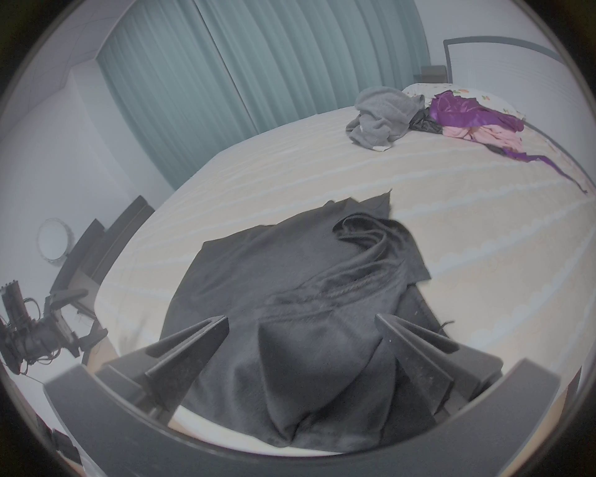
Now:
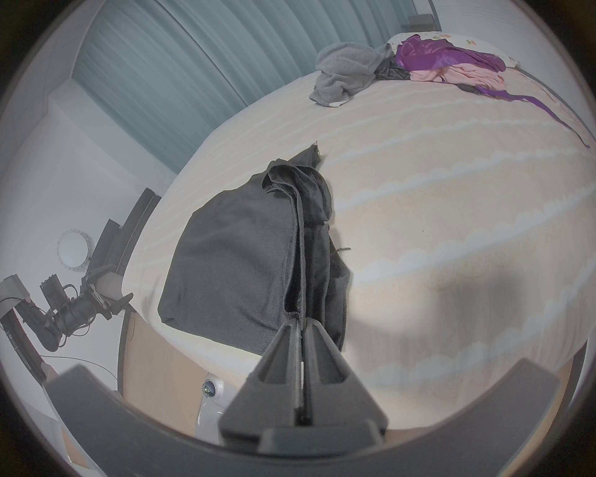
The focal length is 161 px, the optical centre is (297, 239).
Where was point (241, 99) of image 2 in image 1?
[252, 123]
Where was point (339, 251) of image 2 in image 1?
[445, 324]
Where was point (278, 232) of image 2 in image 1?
[375, 303]
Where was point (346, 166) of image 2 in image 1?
[423, 223]
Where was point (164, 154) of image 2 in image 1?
[165, 165]
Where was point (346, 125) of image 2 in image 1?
[403, 175]
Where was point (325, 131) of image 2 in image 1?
[381, 176]
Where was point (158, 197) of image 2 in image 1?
[151, 208]
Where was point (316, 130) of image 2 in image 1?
[368, 174]
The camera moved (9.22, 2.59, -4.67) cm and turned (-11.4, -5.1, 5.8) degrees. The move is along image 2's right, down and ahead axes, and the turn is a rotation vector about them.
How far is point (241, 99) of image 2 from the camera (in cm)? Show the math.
Same point in image 1: (252, 123)
Lens distortion: too large to triangulate
Depth ≈ 116.7 cm
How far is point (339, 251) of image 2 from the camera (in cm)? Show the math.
Same point in image 1: (445, 324)
Lens distortion: too large to triangulate
Depth ≈ 13.6 cm
